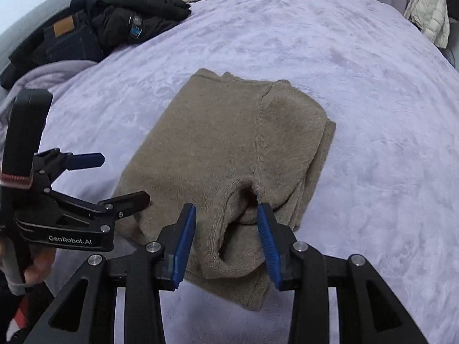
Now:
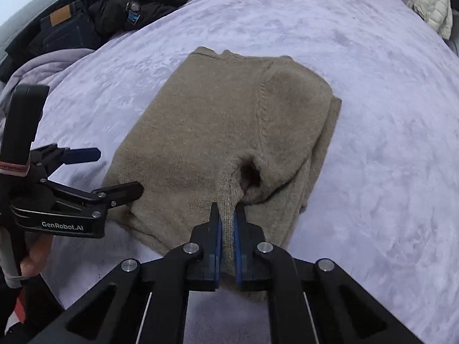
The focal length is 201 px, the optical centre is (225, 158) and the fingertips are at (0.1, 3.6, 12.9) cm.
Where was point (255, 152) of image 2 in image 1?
[253, 178]
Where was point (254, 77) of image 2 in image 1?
[253, 103]
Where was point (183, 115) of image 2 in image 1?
[187, 139]
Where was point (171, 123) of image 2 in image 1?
[175, 147]
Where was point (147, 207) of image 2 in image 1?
[154, 227]
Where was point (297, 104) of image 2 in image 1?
[292, 132]
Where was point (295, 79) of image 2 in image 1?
[291, 106]
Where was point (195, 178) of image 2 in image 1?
[198, 199]
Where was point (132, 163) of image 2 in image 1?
[139, 181]
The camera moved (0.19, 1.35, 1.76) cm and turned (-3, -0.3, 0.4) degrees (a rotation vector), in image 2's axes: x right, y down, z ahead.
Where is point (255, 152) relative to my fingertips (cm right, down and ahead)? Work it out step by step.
Match in image 1: (253, 178)
Lens distortion: small
Corrected for the turn = (253, 178) rotated by (3, 0.3, -0.4) degrees = (254, 167)
Disparity in y = 167 - 152 = 15 px
Pixels from centre = 167 - 158 = 9 px
Depth = (focal length * move down - pixels from centre * move ahead) / disparity = (201 * 1.35 - 9 * 1.76) / 15 = (271.35 - 15.84) / 15 = 255.51 / 15 = 17.0 cm
Right of the camera = (x - centre x) * depth / focal length = (255 - 225) * 17.0 / 201 = 2.5 cm
Down from the camera = (y - centre y) * depth / focal length = (152 - 158) * 17.0 / 201 = -0.5 cm
Offset = (right, down, depth) - fingertips = (2.5, -0.5, 17.0) - (0.1, 3.6, 12.9) = (2.4, -4.1, 4.1) cm
Between the fingers? no
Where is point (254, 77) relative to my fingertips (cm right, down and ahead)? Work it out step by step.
Match in image 1: (253, 103)
Lens distortion: too large to triangulate
Depth by eye ≈ 23.7 cm
Right of the camera ≈ 3.6 cm
Down from the camera ≈ -10.3 cm
Offset = (right, down, depth) - fingertips = (3.6, -10.3, 23.7) - (0.1, 3.6, 12.9) = (3.5, -13.9, 10.8) cm
Between the fingers? no
